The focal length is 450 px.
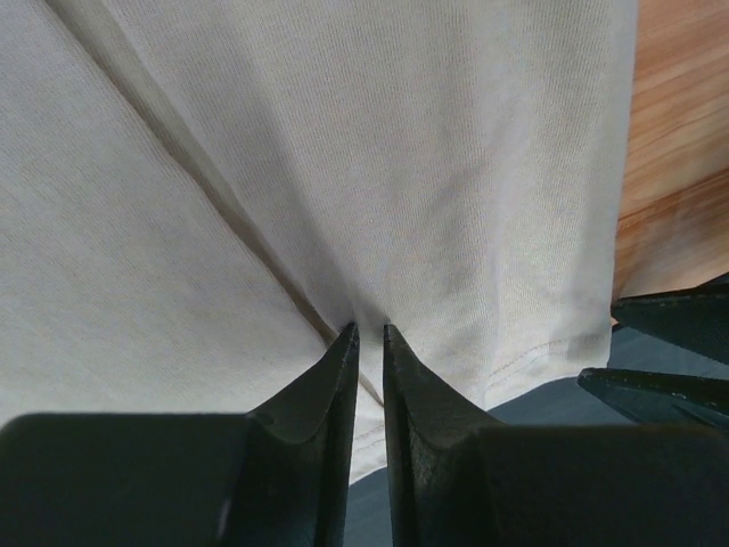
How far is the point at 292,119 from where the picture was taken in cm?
9.9

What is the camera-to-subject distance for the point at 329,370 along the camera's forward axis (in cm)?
10.3

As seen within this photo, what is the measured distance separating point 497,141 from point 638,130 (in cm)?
5.4

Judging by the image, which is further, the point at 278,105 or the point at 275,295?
the point at 275,295

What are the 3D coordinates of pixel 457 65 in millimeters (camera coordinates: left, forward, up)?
(-20, 103, 49)

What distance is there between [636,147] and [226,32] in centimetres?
12.7

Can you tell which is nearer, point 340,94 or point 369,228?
point 340,94

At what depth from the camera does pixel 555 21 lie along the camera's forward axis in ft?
0.342

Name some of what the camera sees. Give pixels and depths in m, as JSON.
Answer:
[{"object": "tan cloth", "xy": [342, 148], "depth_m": 0.107}]

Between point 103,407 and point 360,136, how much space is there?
0.366 ft

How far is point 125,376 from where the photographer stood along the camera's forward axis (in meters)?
0.129

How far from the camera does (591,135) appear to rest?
0.415ft

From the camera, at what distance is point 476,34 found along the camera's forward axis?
101 millimetres

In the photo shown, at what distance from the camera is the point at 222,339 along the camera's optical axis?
132mm

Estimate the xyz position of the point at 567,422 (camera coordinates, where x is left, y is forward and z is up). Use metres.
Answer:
(-0.108, 0.243, -0.080)

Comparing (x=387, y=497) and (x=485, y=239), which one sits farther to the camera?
(x=387, y=497)

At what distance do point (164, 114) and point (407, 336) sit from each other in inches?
3.92

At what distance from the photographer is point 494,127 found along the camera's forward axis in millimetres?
116
